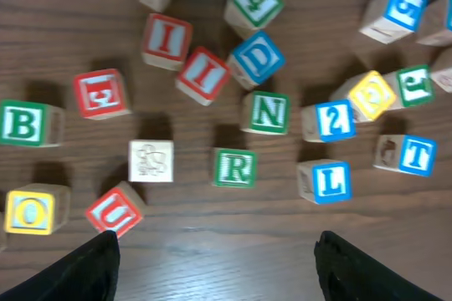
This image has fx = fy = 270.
| the white picture cube at (x=151, y=160) - width | 1.3 in |
| the white picture cube at (x=151, y=160) depth (from camera) | 7.7 in |
